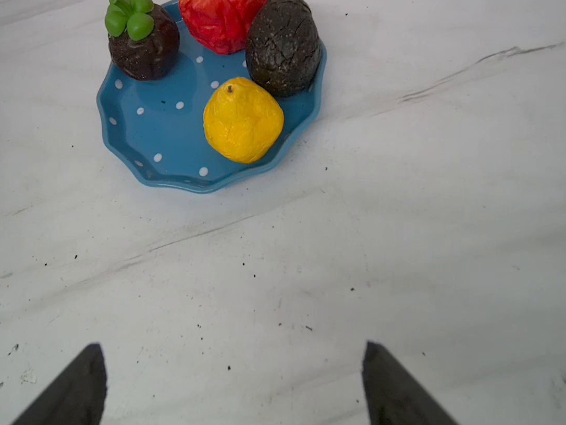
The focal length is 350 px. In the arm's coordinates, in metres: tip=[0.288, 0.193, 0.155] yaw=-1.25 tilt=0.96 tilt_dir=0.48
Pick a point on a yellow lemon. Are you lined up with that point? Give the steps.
Yellow lemon: at (242, 113)
Spot straight below the gripper: (286, 369)
Offset right in the picture ≈ -0.013 m
Offset up in the picture ≈ 0.138 m
Picture right, in the arm's axes = (cos(yaw), sin(yaw)) = (cos(-1.25), sin(-1.25)) = (0.315, -0.949)
Picture up, in the arm's axes = (-sin(yaw), cos(yaw)) = (0.949, 0.315)
Move = offset right · picture right + offset up · picture up = -0.013 · (0.315, -0.949) + 0.138 · (0.949, 0.315) = (0.127, 0.056) m
New position = tip + move = (0.288, 0.193) + (0.127, 0.056) = (0.415, 0.249) m
Distance to move = √(0.127² + 0.056²) = 0.139 m
Lined up (within 0.02 m)? 0.139 ≥ 0.02, so no
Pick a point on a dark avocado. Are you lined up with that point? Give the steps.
Dark avocado: at (281, 46)
Spot straight below the gripper: (286, 369)
Offset right in the picture ≈ 0.015 m
Offset up in the picture ≈ 0.185 m
Picture right, in the arm's axes = (cos(yaw), sin(yaw)) = (cos(-1.25), sin(-1.25)) = (0.315, -0.949)
Picture up, in the arm's axes = (-sin(yaw), cos(yaw)) = (0.949, 0.315)
Move = offset right · picture right + offset up · picture up = 0.015 · (0.315, -0.949) + 0.185 · (0.949, 0.315) = (0.180, 0.044) m
New position = tip + move = (0.288, 0.193) + (0.180, 0.044) = (0.468, 0.237) m
Distance to move = √(0.180² + 0.044²) = 0.185 m
Lined up (within 0.02 m)? 0.185 ≥ 0.02, so no
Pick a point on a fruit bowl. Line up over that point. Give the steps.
Fruit bowl: at (152, 113)
Spot straight below the gripper: (286, 369)
Offset right in the picture ≈ -0.105 m
Offset up in the picture ≈ 0.186 m
Picture right, in the arm's axes = (cos(yaw), sin(yaw)) = (cos(-1.25), sin(-1.25)) = (0.315, -0.949)
Picture up, in the arm's axes = (-sin(yaw), cos(yaw)) = (0.949, 0.315)
Move = offset right · picture right + offset up · picture up = -0.105 · (0.315, -0.949) + 0.186 · (0.949, 0.315) = (0.143, 0.158) m
New position = tip + move = (0.288, 0.193) + (0.143, 0.158) = (0.431, 0.351) m
Distance to move = √(0.143² + 0.158²) = 0.213 m
Lined up before the move (within 0.02 m)? 0.213 ≥ 0.02, so no
